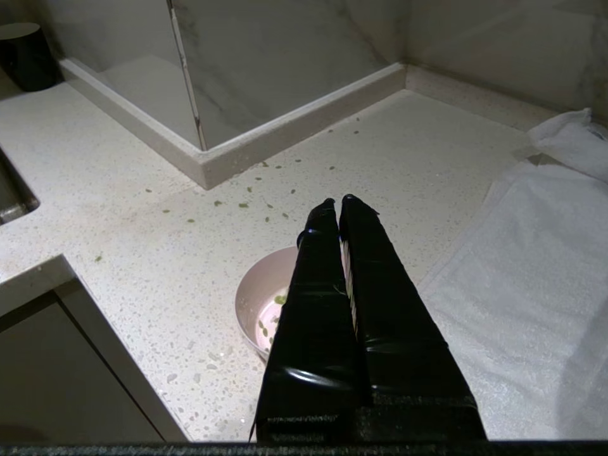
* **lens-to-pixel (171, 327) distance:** 0.370 metres.
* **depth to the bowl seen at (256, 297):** 0.370 metres.
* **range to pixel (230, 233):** 0.458 metres.
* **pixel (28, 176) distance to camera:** 0.554 metres.
